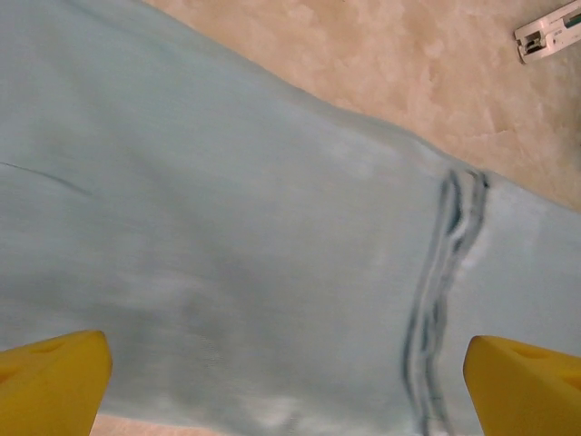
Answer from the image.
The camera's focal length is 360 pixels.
What distance separates point (536,264) from the camera? (in inches)
=> 14.7 inches
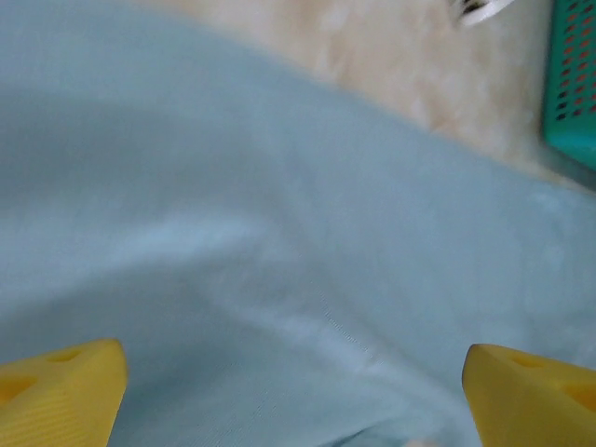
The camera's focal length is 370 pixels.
What distance separates point (87,21) from the camera? (in inches)
=> 5.6 inches
